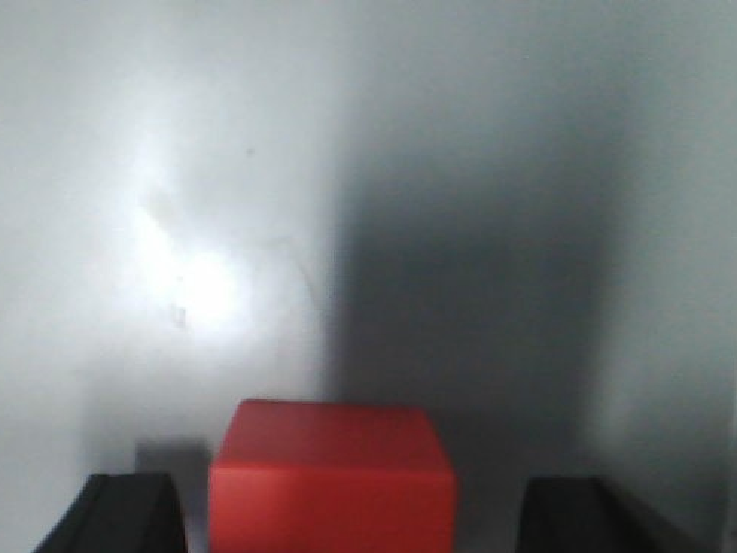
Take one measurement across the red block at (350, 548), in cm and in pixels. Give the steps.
Real size: about 3.7 cm
Endpoints: (211, 544), (450, 552)
Size in the image = sqrt((450 - 211)^2 + (552 - 544)^2) = 239 px
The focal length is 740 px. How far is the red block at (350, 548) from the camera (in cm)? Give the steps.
Depth = focal length * real size / size in the image = 740 * 3.7 / 239 = 11.5 cm
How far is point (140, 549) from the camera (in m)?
0.100
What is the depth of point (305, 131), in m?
0.138
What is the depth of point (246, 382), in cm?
14.8
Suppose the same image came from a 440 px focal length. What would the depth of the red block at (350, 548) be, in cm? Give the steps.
Depth = focal length * real size / size in the image = 440 * 3.7 / 239 = 6.8 cm
